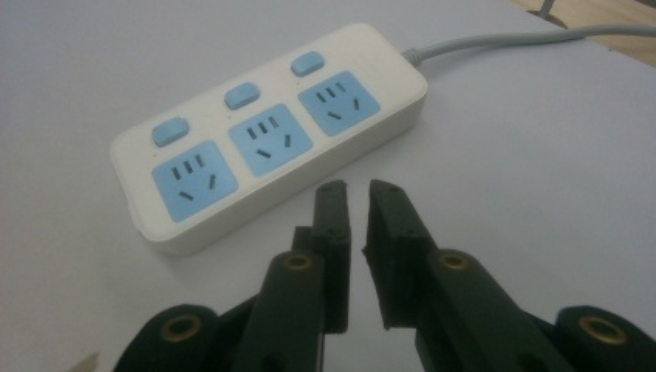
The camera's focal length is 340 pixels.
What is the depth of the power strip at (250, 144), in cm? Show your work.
True size ≈ 16.7 cm
Opposite edges: (128, 206), (410, 65)
Apparent size = sqrt((410 - 128)^2 + (206 - 65)^2) = 315 px
Distance = focal length * true size / apparent size = 340 * 16.7 / 315 = 18.0 cm
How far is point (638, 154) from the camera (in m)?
0.199
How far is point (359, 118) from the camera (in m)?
0.178
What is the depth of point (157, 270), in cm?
17.6
